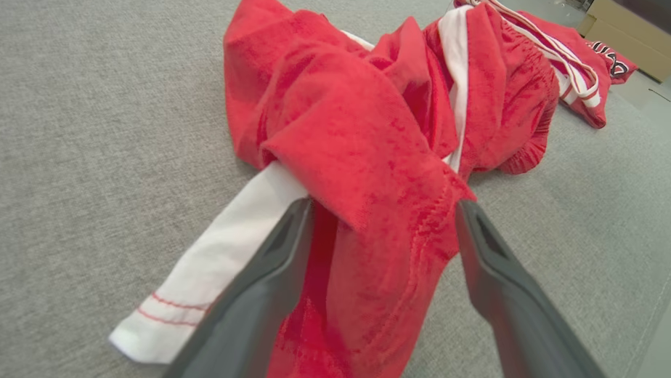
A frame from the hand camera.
### Distance of the garment at pixel column 359, row 131 from camera < 20 centimetres? Answer in JSON.
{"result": true}

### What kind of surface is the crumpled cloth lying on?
It is lying on a plain grey surface that looks like woven fabric.

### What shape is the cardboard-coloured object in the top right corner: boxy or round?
Boxy

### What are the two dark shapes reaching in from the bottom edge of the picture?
The gripper's fingers

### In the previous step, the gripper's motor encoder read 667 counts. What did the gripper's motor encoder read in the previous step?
The encoder read 667 counts.

### How far is the garment at pixel column 359, row 131 away from the spot at column 89, row 275 in cm? Answer in JSON.
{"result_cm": 10.0}

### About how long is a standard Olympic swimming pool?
A standard Olympic swimming pool is 50 metres long.

